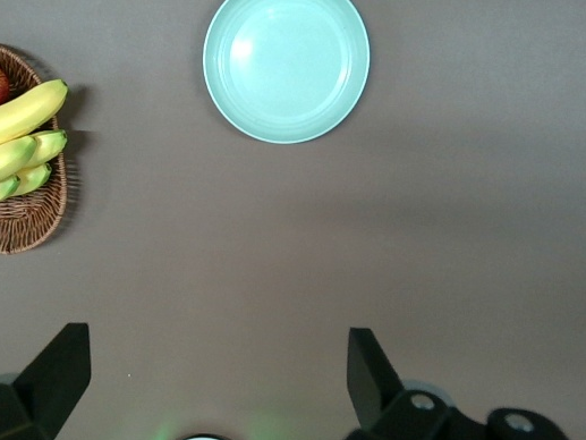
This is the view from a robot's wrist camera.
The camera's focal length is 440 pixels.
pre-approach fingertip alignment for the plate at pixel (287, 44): 5.9 centimeters right; 20.2 centimeters up.
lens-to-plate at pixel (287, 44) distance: 53.7 centimeters.
